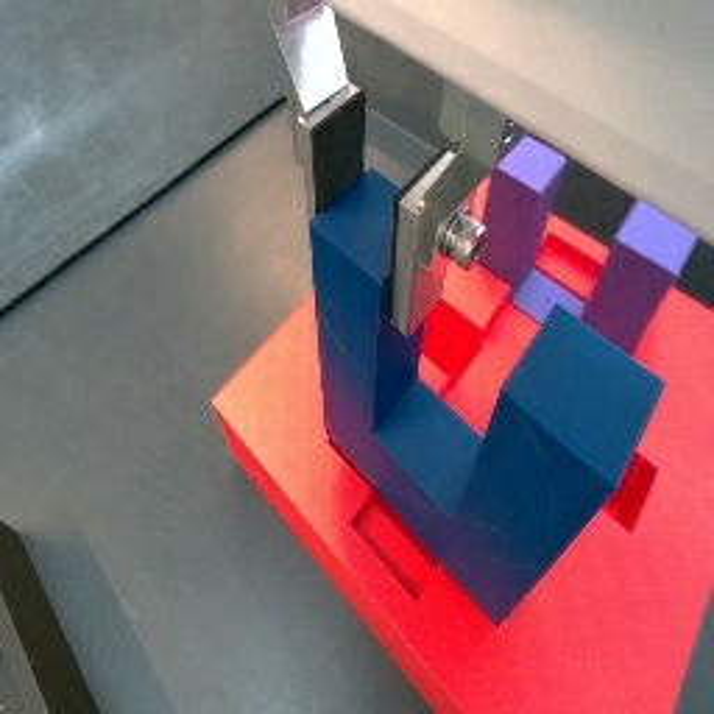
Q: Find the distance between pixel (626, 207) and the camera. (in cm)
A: 33.3
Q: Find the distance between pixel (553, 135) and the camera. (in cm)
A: 7.0
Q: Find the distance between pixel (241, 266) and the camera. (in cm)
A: 36.7
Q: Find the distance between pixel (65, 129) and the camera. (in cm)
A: 37.4
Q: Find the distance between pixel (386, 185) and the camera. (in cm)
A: 15.0
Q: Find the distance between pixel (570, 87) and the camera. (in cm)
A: 6.4
